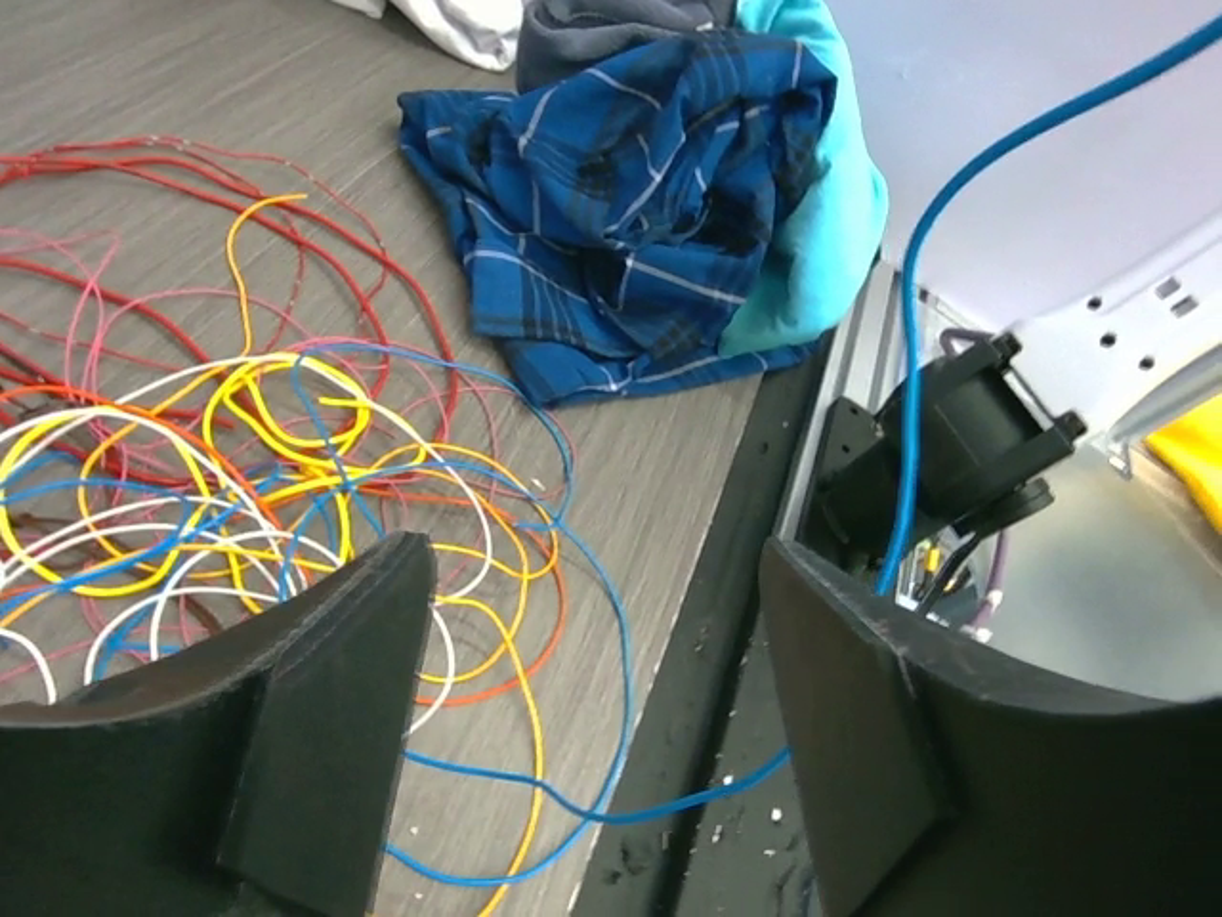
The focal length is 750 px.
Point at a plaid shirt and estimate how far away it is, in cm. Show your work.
Pixel: (617, 195)
Opposite edges: (606, 62), (674, 389)
Size in pixels = √((674 - 606)² + (389 - 62)²) = 334 px
Physical size ≈ 19.5 cm
Depth = focal length · physical size / size in pixels = 750 · 19.5 / 334 = 43.8 cm
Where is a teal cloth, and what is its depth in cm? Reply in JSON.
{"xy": [821, 256], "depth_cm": 45.4}
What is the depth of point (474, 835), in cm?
29.4
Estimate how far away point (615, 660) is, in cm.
36.0
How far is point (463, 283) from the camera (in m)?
0.445
